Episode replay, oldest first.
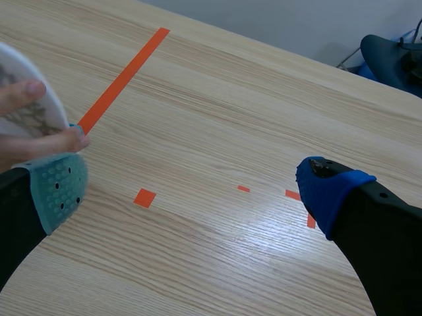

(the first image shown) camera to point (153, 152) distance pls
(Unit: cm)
33.0

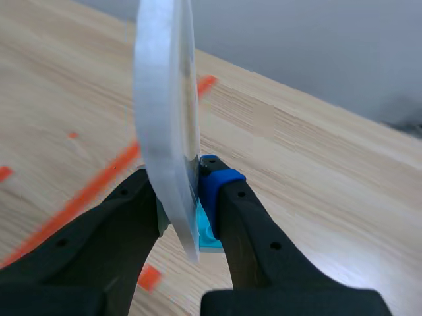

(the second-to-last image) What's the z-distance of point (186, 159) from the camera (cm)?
33.2

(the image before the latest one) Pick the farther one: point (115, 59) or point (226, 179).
point (115, 59)

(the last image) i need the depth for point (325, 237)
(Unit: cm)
29.2

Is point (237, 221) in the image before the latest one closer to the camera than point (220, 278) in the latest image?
no

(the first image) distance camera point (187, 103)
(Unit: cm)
38.4

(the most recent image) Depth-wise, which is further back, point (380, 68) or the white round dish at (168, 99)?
point (380, 68)

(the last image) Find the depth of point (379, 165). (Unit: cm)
36.8

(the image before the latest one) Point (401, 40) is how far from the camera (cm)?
130.6

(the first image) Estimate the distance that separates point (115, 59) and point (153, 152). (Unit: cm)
18.5

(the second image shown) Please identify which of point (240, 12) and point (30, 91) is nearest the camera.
point (30, 91)

